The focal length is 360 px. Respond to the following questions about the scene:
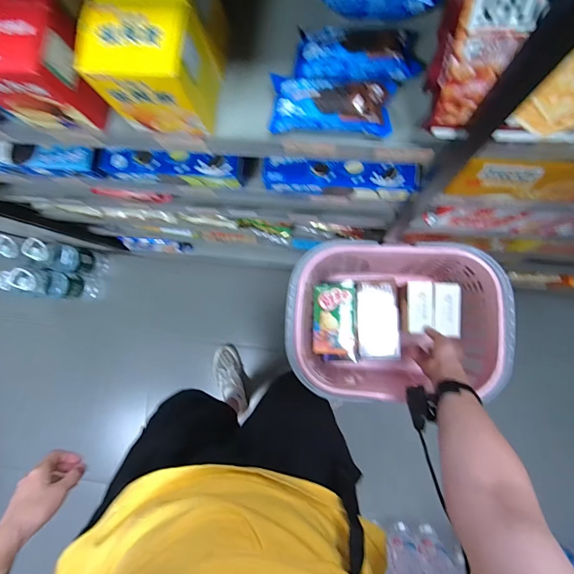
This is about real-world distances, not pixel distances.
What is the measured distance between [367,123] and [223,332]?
68.00 inches

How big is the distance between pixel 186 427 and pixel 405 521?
3.640 feet

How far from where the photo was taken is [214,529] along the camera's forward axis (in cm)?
35.8

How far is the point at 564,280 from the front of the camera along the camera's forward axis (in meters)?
1.14

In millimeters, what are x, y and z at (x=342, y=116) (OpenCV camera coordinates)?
(54, -164, 342)

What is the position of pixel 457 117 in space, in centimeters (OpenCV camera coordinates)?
(14.6, -14.5, 30.3)

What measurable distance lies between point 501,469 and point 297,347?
1.310 feet

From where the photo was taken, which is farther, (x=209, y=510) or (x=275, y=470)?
(x=275, y=470)

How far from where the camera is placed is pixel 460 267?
758 millimetres

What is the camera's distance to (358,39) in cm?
34.2

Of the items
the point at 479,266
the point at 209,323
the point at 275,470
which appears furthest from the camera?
the point at 209,323

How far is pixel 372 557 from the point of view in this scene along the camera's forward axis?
439 mm

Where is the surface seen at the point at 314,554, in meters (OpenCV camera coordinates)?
(0.028, 0.265, 0.368)

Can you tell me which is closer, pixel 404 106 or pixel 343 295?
pixel 404 106

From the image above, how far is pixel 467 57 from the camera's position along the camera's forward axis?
26.6 centimetres

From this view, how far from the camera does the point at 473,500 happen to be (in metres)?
0.39

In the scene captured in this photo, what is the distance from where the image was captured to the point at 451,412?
524mm

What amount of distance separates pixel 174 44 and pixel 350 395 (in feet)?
2.07

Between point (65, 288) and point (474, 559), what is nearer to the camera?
point (474, 559)

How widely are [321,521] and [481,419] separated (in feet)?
0.82

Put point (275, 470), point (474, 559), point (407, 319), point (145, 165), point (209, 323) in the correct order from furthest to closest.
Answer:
point (209, 323) → point (407, 319) → point (145, 165) → point (275, 470) → point (474, 559)

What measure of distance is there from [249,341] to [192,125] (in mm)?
1652

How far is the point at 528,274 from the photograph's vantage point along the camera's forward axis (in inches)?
45.37
